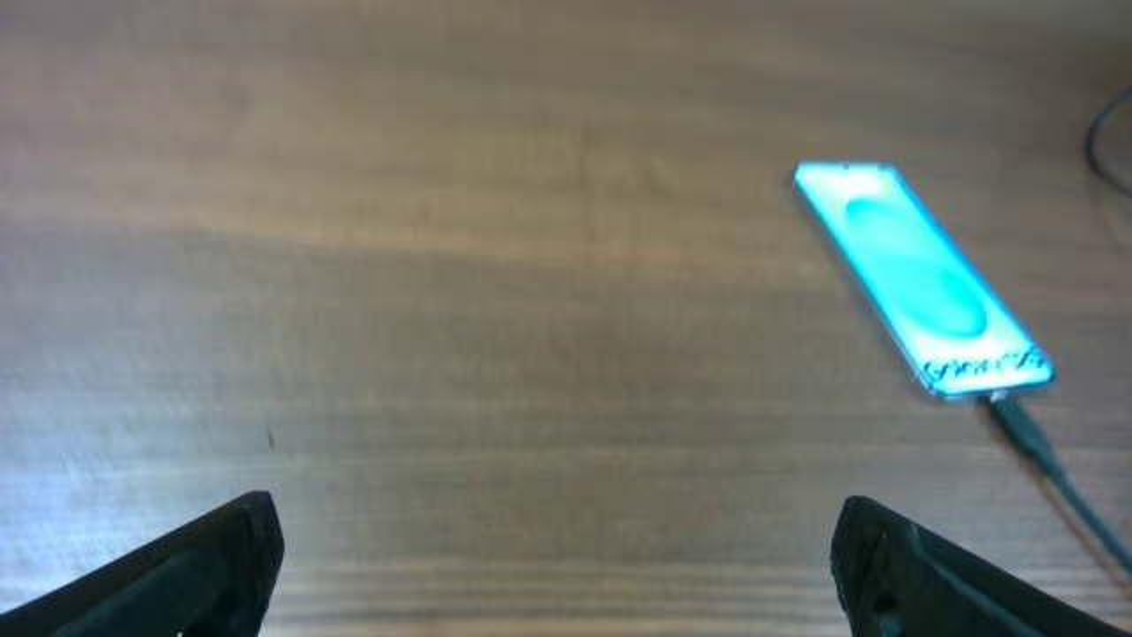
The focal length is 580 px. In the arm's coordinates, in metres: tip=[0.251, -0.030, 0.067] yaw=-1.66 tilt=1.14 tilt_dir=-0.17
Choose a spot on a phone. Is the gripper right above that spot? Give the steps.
Phone: pixel (968, 347)
Where the gripper would land: (509, 623)
Offset right in the image ~ 0.193 m
Offset up in the image ~ 0.117 m
Image right, in the arm's axes = (cos(yaw), sin(yaw)) = (cos(-1.66), sin(-1.66)) = (-0.089, -0.996)
Image up, in the arm's axes = (-sin(yaw), cos(yaw)) = (0.996, -0.089)
Move = offset right * image right + offset up * image up = 0.193 * (-0.089, -0.996) + 0.117 * (0.996, -0.089) = (0.099, -0.203) m
Target = tip + move = (0.251, -0.030) + (0.099, -0.203) = (0.350, -0.233) m
Distance to move = sqrt(0.099**2 + (-0.203)**2) = 0.226 m
Lined up (within 0.02 m)? 0.226 >= 0.02, so no
